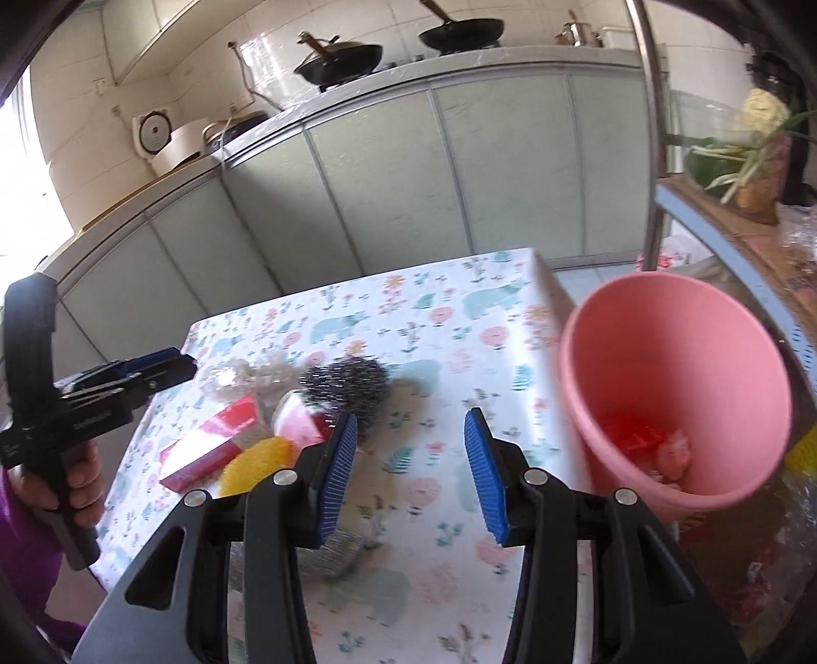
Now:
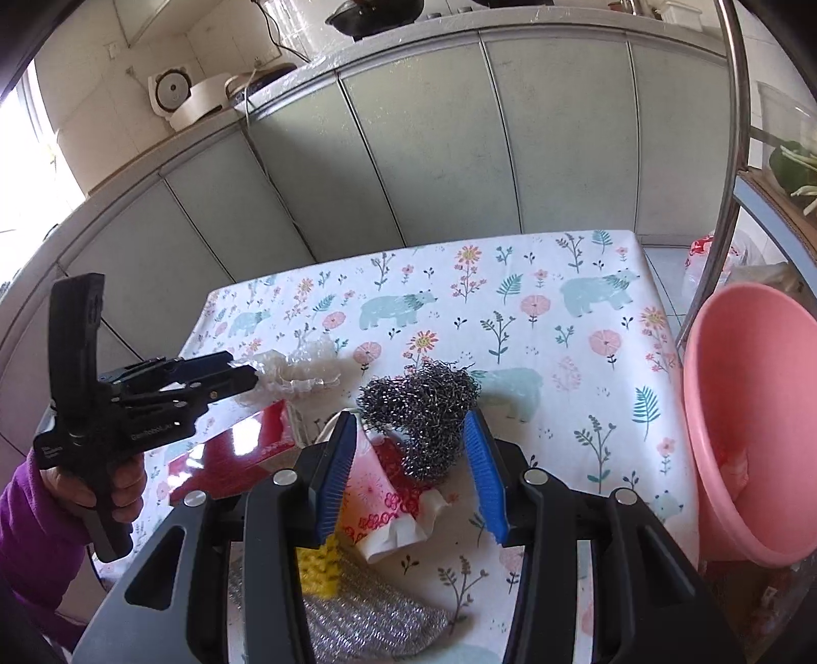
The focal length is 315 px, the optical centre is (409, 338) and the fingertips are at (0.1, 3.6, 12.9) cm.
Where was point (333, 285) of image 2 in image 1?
[292, 313]
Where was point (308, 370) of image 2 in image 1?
[268, 372]
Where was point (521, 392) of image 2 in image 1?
[423, 376]
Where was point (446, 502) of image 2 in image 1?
[364, 455]
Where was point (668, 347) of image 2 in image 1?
[548, 333]
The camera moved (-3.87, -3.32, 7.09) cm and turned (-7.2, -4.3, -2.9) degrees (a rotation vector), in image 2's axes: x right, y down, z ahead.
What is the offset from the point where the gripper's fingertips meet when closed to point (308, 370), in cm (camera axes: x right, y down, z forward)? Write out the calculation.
Same point in image 1: (268, 372)
Lens distortion: small
Corrected for the turn = (268, 372) rotated by (7.2, 4.3, 2.9) degrees = (296, 326)
Disparity in y = 326 - 370 = -44 px
Pixels from centre = 326 - 338 = -12 px
Depth = (focal length * move down - pixels from centre * move ahead) / disparity = (315 * (-3.32) - (-12) * 7.09) / (-44) = (-1045.8 - (-85.08)) / (-44) = -960.72 / (-44) = 21.8 cm
Right of the camera ~ -7.3 cm
Down from the camera ~ 2.3 cm
Offset = (right, down, depth) - fingertips = (-7.3, 2.3, 21.8) - (0.1, 3.6, 12.9) = (-7.4, -1.3, 8.9) cm
Between the fingers? no
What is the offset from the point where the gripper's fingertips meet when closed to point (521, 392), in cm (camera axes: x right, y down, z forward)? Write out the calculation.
Same point in image 1: (423, 376)
Lens distortion: too large to triangulate
Estimated depth ~ 18.3 cm
Right of the camera ~ 6.9 cm
Down from the camera ~ 3.3 cm
Offset = (right, down, depth) - fingertips = (6.9, 3.3, 18.3) - (0.1, 3.6, 12.9) = (6.8, -0.3, 5.4) cm
Between the fingers? no
